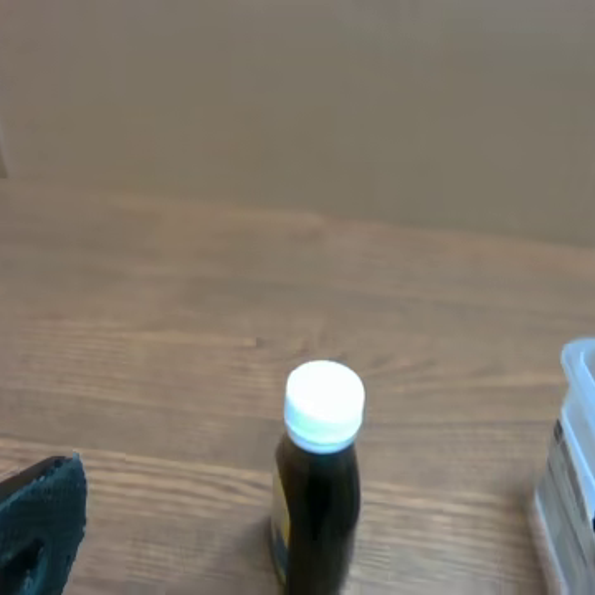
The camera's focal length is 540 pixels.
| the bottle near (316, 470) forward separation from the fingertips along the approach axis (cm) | 7.8 |
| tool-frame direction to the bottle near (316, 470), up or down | down |
